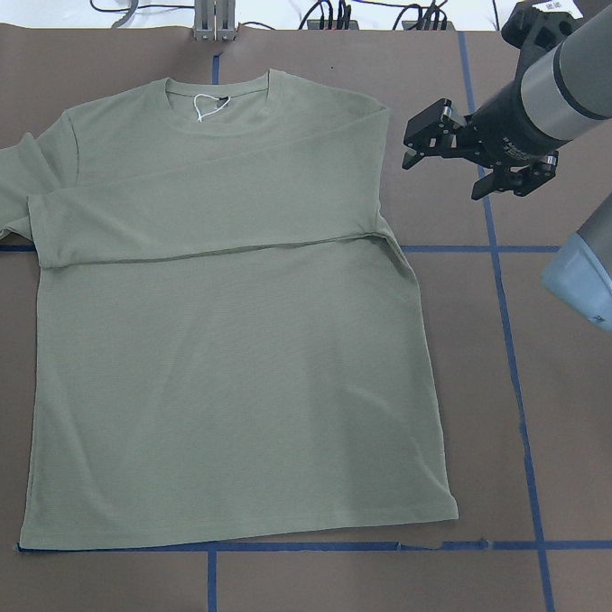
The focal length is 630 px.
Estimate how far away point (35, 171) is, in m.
0.931
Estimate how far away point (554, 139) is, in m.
0.549
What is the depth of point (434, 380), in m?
0.829
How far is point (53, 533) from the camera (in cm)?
75.5
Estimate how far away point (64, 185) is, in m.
0.926
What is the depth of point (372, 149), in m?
0.941
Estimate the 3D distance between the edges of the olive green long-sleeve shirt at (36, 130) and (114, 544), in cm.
60.9
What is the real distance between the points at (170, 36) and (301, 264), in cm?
45.4
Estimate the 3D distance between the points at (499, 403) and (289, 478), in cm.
29.4
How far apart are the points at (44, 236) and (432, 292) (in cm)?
54.8
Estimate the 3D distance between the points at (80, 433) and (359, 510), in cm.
35.9
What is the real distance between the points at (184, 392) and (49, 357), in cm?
18.4
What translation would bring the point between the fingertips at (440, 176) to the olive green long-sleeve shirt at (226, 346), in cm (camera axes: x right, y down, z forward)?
-24.6, 19.8, 13.0
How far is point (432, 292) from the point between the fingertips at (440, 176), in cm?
20.8
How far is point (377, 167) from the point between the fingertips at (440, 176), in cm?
22.4
